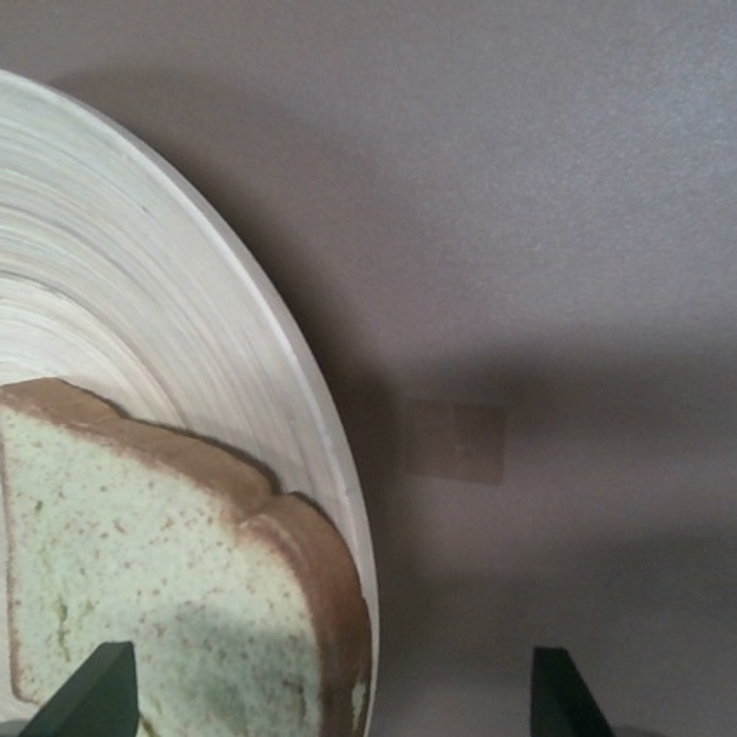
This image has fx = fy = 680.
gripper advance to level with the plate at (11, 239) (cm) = 5.9
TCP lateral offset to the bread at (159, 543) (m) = left by 0.050
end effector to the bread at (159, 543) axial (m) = 0.020
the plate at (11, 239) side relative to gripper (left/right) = left
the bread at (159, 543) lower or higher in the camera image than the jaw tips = higher
